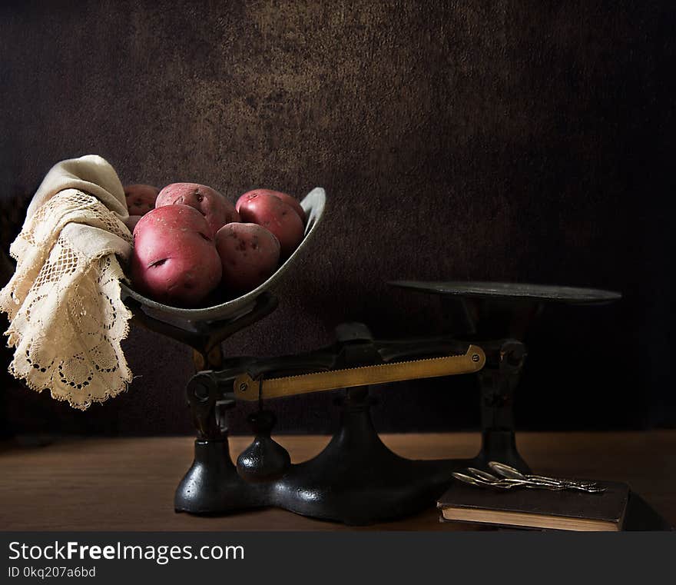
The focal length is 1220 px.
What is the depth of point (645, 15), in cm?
134.6
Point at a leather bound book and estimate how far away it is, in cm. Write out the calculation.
Pixel: (537, 507)
Edge pixels: (437, 504), (626, 509)
Span in the image = √((626 - 437)² + (509 - 504)²) = 189 px
True span ≈ 15.6 cm
Distance from the camera = focal length × true span / span in the image = 1220 × 15.6 / 189 = 100.7 cm
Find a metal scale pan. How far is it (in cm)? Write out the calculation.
Pixel: (239, 302)
Edge pixels: (167, 322), (323, 214)
Span in the image = √((323 - 167)² + (322 - 214)²) = 190 px
True span ≈ 16.1 cm
Distance from the camera = focal length × true span / span in the image = 1220 × 16.1 / 190 = 103.4 cm
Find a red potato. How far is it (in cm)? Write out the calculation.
Pixel: (174, 256)
Edge pixels: (162, 207), (187, 306)
Span in the image = √((187 - 162)² + (306 - 207)²) = 102 px
True span ≈ 8.4 cm
Distance from the camera = focal length × true span / span in the image = 1220 × 8.4 / 102 = 100.5 cm
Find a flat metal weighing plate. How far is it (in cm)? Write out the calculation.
Pixel: (511, 292)
Edge pixels: (387, 283), (620, 297)
Span in the image = √((620 - 387)² + (297 - 283)²) = 233 px
True span ≈ 21.8 cm
Distance from the camera = focal length × true span / span in the image = 1220 × 21.8 / 233 = 114.1 cm
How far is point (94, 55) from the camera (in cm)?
136.0
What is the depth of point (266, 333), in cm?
138.1
